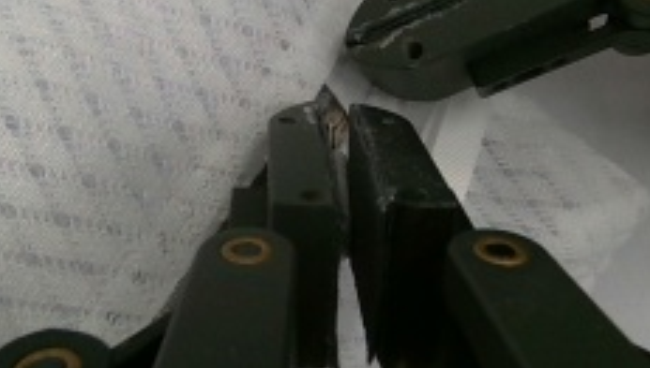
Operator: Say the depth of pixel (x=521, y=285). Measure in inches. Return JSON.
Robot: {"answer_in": 2.5}
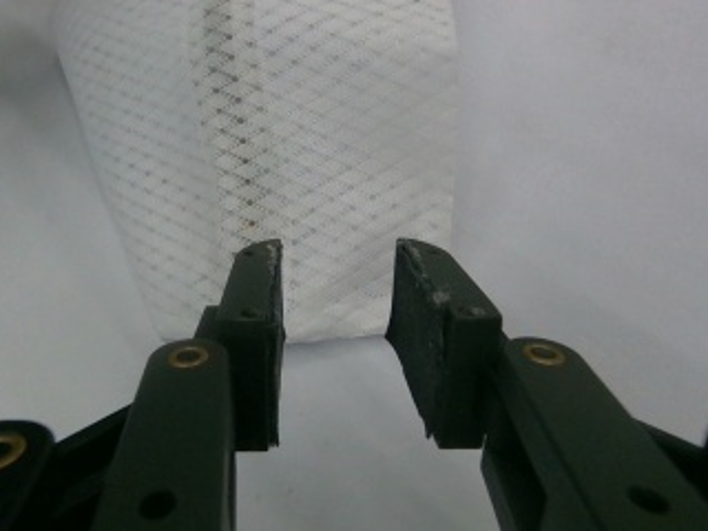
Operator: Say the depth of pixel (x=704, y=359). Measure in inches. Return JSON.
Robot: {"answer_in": 5.8}
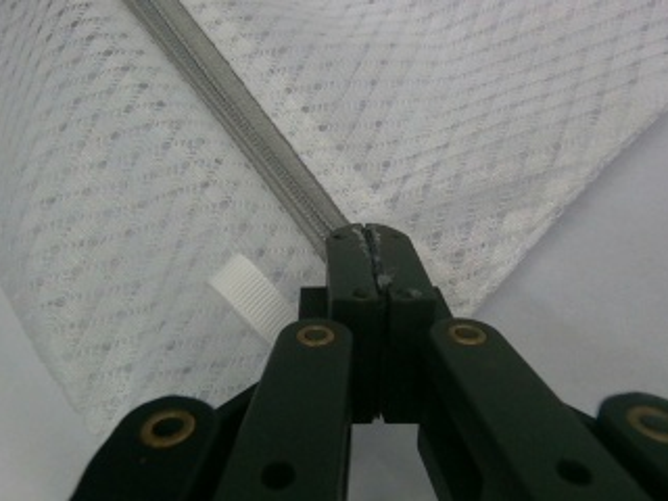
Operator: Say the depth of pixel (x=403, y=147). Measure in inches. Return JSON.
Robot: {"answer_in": 4.8}
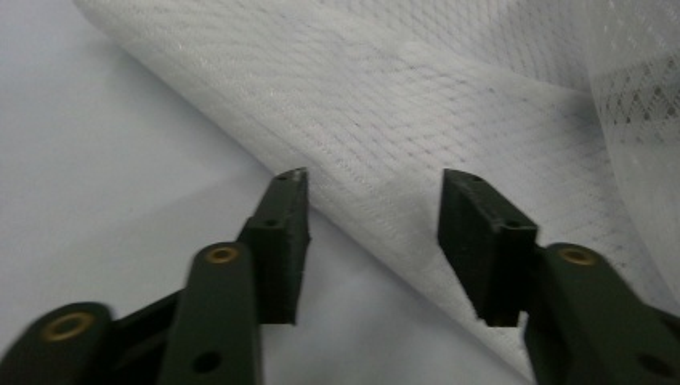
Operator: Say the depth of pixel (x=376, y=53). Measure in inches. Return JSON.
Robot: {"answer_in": 5.4}
